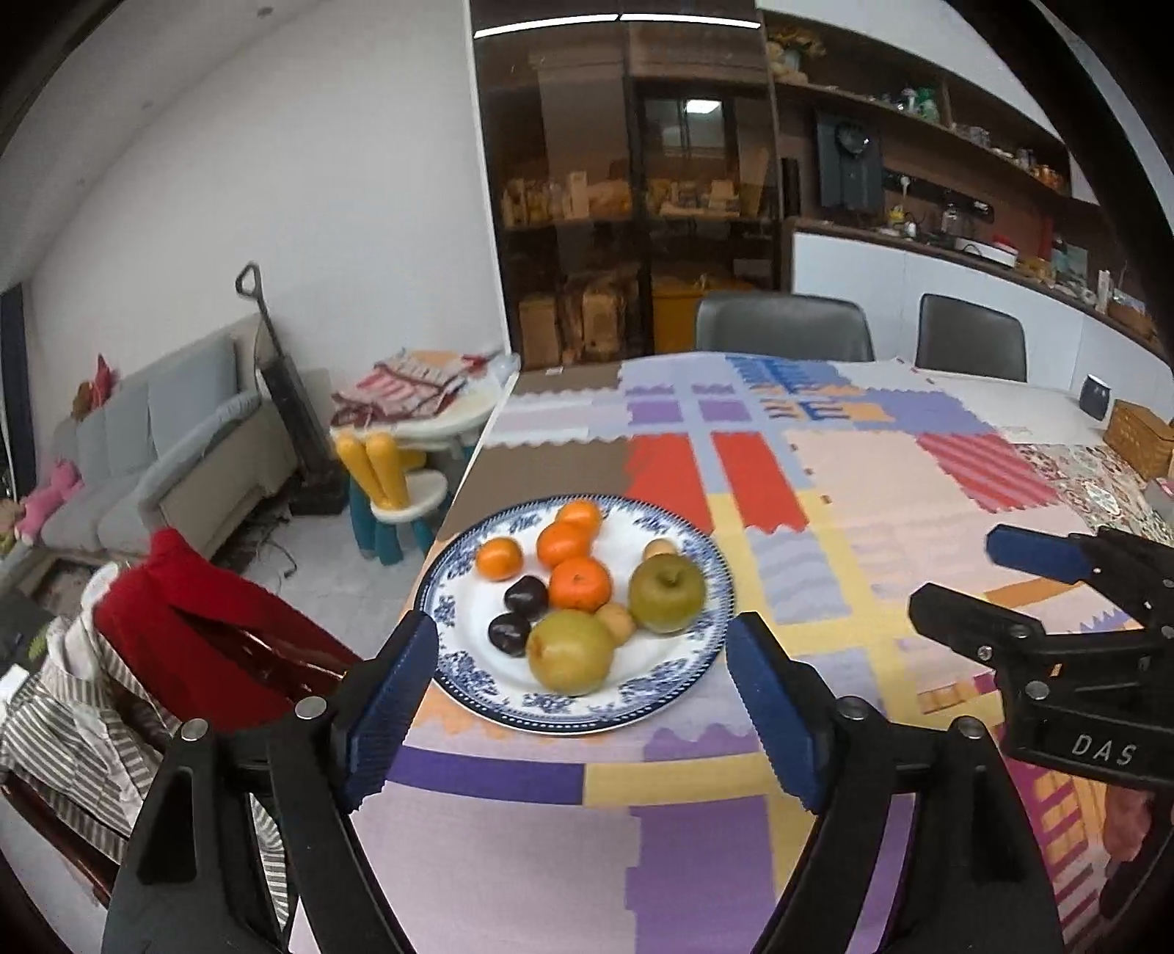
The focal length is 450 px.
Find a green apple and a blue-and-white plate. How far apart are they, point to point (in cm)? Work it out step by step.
Green apple: pixel (666, 588), depth ≈ 25.0 cm
Blue-and-white plate: pixel (654, 667), depth ≈ 24.5 cm
Difference in the image plane ≈ 4.7 cm
Depth difference = 25.0 - 24.5 = 0.5 cm
Straight-line distance = √(difference in the image plane² + depth difference²) = √(4.7² + 0.5²) = 4.7 cm
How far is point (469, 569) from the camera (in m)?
0.33
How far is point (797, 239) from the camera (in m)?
0.96
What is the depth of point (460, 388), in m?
1.32
